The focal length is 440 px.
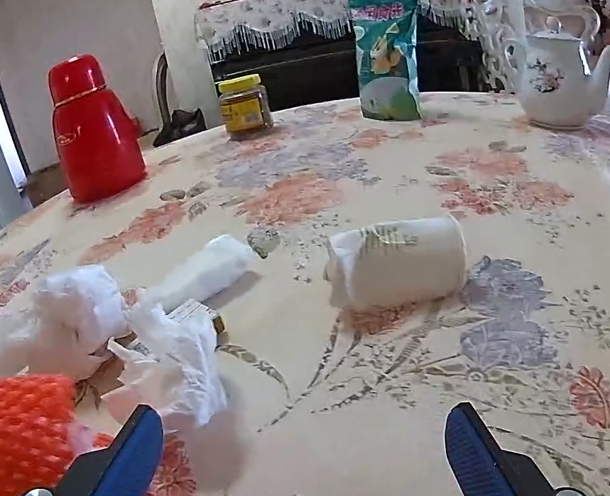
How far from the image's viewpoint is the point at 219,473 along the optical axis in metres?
0.180

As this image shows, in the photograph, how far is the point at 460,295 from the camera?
0.265 meters

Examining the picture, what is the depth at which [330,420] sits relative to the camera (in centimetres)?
19.9

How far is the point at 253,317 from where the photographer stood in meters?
0.287

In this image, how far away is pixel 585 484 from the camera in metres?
0.133

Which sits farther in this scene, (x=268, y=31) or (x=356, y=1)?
(x=268, y=31)

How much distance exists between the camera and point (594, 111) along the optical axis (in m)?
0.512

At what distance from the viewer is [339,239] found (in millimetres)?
259

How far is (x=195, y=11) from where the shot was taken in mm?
2360

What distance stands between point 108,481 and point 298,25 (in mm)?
2500

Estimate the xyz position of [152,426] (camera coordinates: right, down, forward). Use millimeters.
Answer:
(-41, 47, 106)

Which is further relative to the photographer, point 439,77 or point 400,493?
point 439,77

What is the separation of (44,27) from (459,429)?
4494 millimetres

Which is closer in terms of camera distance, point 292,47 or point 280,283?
point 280,283

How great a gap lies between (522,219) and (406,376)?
7.87 inches

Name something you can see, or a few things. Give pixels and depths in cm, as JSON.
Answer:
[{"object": "rolled white paper", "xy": [401, 261], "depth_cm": 25.6}, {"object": "white teapot", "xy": [559, 74], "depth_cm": 50.6}, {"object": "green snack bag", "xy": [385, 50], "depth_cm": 64.5}, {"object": "yellow-lidded jar", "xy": [244, 107], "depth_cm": 74.1}, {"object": "red thermos", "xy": [91, 132], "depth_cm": 60.7}]

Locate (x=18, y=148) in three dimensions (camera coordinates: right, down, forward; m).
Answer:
(-2.827, -1.071, 3.606)

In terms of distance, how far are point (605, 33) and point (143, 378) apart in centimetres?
384.4
